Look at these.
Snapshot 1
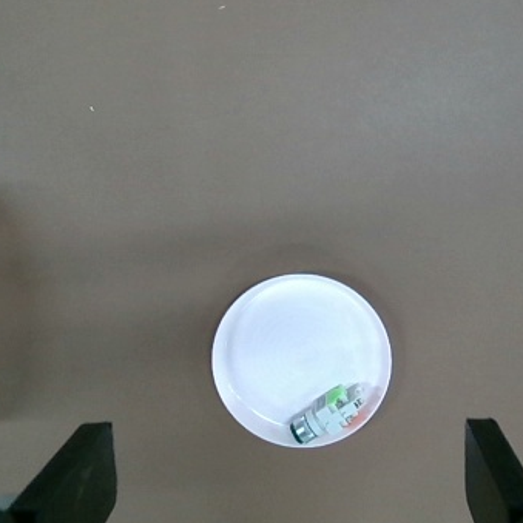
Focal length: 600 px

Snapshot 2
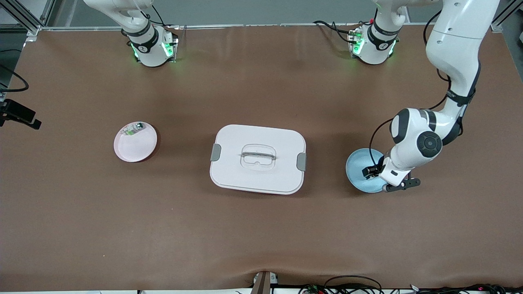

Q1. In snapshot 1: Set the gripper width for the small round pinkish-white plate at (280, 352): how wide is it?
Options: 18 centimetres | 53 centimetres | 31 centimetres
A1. 18 centimetres

